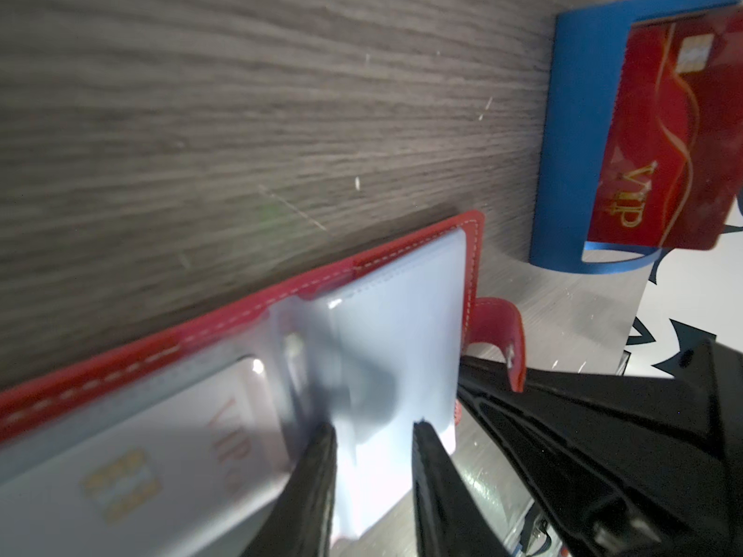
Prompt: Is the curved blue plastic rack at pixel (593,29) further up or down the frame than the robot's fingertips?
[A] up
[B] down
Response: A

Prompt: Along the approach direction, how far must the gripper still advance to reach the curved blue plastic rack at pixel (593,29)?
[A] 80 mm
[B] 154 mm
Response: A

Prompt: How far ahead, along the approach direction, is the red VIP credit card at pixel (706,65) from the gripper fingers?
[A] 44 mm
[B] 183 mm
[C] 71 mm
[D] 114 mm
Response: C

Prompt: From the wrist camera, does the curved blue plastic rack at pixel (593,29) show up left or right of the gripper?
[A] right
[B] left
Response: A

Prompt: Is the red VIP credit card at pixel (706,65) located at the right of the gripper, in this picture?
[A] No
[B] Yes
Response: B

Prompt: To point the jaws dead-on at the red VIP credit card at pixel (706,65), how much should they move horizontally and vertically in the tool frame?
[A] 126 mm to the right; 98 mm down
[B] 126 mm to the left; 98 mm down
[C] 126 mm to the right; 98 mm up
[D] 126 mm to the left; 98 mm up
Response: C

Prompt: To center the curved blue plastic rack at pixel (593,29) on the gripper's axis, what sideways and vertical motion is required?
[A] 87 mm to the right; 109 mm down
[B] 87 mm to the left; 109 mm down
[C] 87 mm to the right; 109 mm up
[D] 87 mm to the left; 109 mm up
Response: C

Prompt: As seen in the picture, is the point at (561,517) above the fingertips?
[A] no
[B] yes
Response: A

